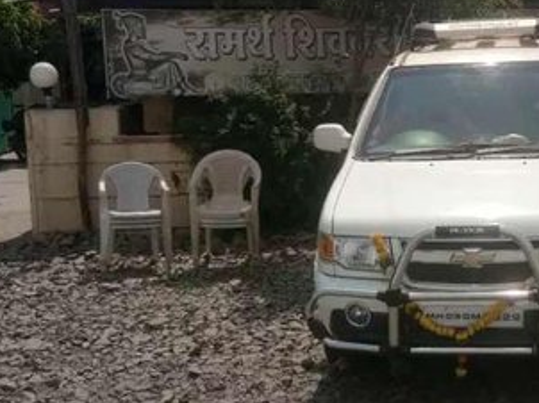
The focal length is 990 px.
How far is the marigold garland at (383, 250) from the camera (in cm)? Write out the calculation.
Opposite edges: (378, 234), (387, 269)
True size ≈ 18.1 cm
Apparent size = √((387 - 378)² + (269 - 234)²) = 36 px
Distance from the camera = focal length × true size / apparent size = 990 × 18.1 / 36 = 497.8 cm
